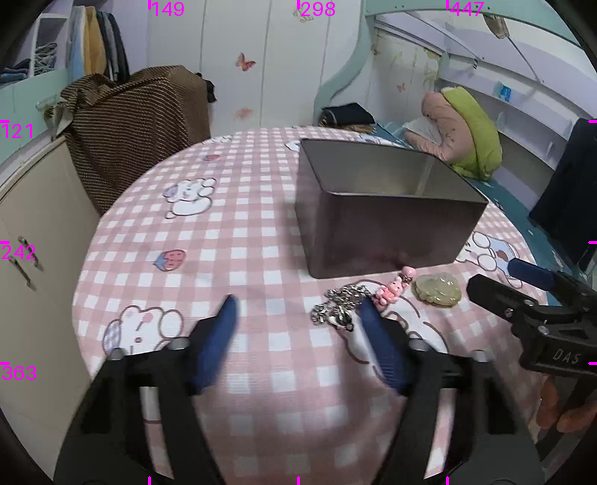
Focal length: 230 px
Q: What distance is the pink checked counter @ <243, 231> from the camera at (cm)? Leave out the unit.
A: 19
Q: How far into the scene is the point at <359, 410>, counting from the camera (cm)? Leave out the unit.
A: 9
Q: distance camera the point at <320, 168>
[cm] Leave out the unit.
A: 20
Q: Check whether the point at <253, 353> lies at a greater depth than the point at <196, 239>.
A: No
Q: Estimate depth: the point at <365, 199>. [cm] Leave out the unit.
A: 12
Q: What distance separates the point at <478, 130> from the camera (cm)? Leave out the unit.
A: 97
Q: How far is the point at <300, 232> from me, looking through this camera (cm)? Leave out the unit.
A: 19
